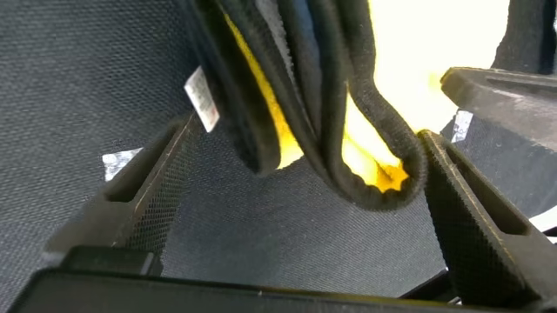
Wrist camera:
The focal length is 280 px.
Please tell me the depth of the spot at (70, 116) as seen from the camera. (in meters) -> 0.102
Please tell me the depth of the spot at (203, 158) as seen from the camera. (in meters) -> 0.131
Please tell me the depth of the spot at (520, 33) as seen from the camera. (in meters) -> 0.207
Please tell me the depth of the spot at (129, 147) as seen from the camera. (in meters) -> 0.115
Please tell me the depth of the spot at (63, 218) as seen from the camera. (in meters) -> 0.112
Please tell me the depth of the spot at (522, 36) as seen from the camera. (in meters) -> 0.209
